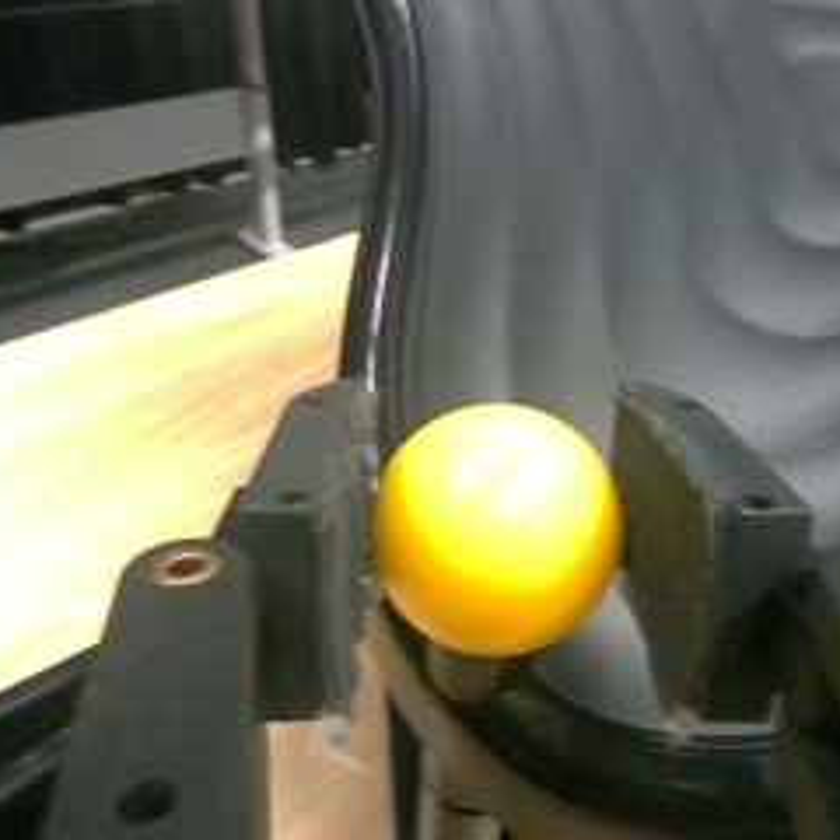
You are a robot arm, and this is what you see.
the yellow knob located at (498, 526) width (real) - 3.0 centimeters
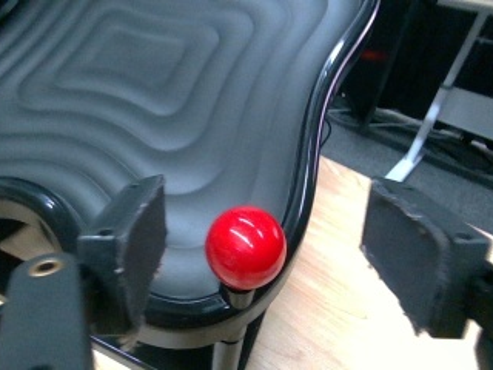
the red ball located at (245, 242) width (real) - 2.9 centimeters
